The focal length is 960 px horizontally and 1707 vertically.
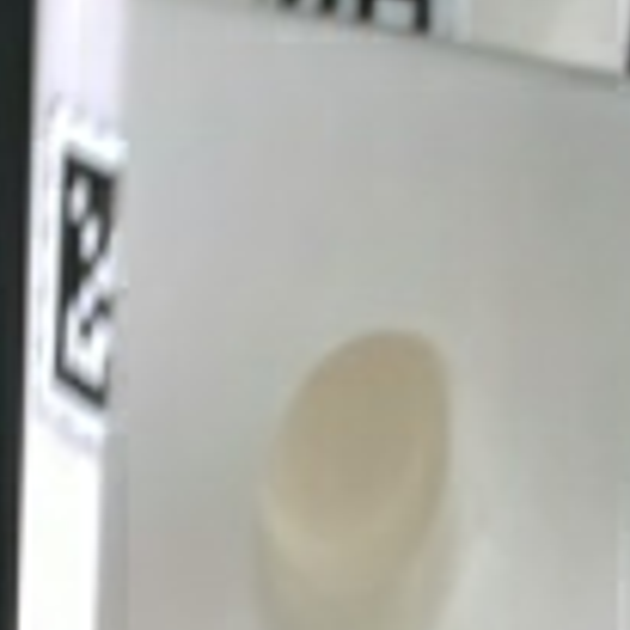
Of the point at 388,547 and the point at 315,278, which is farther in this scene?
the point at 388,547

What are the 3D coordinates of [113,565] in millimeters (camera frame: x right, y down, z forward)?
(-19, 13, 90)

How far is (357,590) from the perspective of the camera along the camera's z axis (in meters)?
0.108

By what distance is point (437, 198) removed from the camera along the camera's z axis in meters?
0.088

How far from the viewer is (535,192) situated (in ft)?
0.292

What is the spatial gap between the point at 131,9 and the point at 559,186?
0.128 ft

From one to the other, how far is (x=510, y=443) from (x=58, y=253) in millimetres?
70

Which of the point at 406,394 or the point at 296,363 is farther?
the point at 406,394

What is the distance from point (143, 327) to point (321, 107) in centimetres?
1.9

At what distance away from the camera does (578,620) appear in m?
0.097

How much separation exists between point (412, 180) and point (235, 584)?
27 millimetres

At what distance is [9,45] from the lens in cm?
14.7

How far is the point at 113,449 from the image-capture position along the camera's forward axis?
0.087m

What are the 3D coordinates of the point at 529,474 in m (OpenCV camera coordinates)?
(0.020, 0.009, 0.094)

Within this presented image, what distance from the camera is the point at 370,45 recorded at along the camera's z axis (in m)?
0.085

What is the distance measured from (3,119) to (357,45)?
0.268 feet

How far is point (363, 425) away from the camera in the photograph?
11.5 centimetres

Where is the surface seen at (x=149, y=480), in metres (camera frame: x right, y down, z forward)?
(-0.015, 0.009, 0.088)

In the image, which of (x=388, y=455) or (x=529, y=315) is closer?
(x=529, y=315)

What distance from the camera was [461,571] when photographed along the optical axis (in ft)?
0.325
